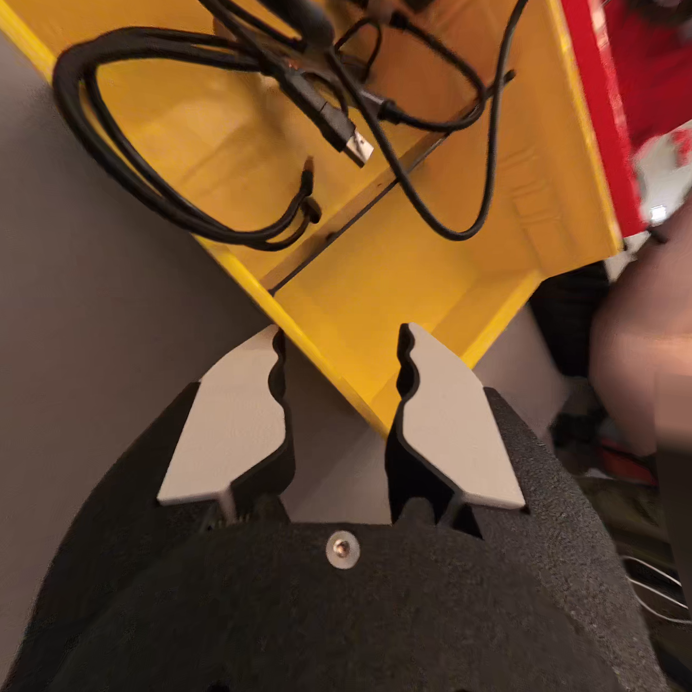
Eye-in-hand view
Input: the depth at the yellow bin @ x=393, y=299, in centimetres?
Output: around 24.7 cm
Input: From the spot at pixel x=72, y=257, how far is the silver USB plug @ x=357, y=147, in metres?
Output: around 0.157 m
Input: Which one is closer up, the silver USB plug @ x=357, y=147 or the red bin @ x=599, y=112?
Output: the silver USB plug
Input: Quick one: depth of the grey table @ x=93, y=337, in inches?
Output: around 6.3 in
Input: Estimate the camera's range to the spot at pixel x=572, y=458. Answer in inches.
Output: around 64.6 in
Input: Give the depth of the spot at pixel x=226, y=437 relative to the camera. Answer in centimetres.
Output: around 7.3 cm
